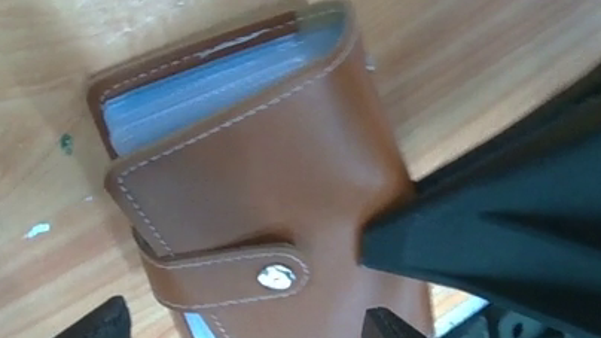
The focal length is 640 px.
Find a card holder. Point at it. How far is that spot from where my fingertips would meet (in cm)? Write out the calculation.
Where the fingertips would meet: pixel (246, 316), depth: about 14.9 cm
Card holder: pixel (258, 166), depth: about 16.0 cm
Forward = object depth - fingertip depth = 16.0 - 14.9 = 1.1 cm
Right of the fingertips: about 0.3 cm
Down from the fingertips: about -3.6 cm
Straight-line distance = sqrt(forward^2 + right^2 + down^2) = sqrt(1.1^2 + 0.3^2 + (-3.6)^2) = 3.8 cm
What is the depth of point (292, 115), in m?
0.154
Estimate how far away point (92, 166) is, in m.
0.170
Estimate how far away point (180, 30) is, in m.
0.163
